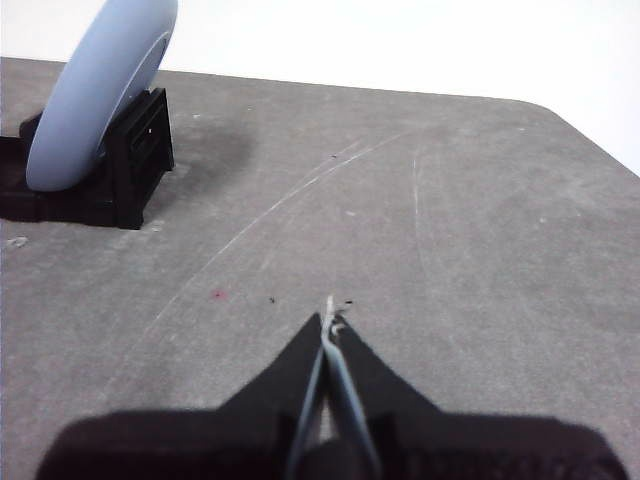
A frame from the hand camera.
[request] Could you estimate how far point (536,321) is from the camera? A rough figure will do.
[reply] About 312 mm.
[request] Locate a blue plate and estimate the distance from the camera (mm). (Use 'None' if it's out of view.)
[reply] (100,89), 277 mm
